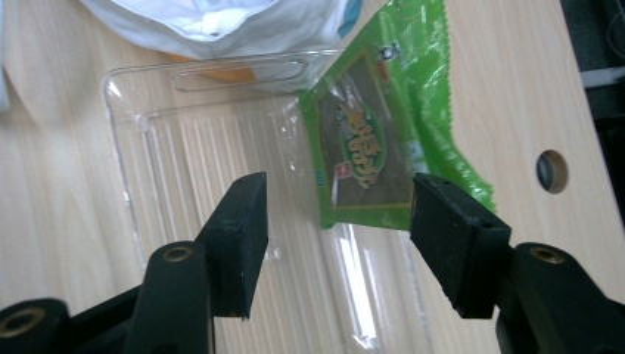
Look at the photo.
Depth of the spot at <571, 136> from the viewer (mm)?

365

Which is the more distant of the tray @ <192, 170> and the packet @ <376, 148>?

tray

Guess how far the spot at <383, 148> is from the lens. Use mm.

167

Please report the distance between the lens and the spot at <462, 232>. Use mm.

76

Checking: how far is the spot at <577, 151> from my camera right now (mm)?

366

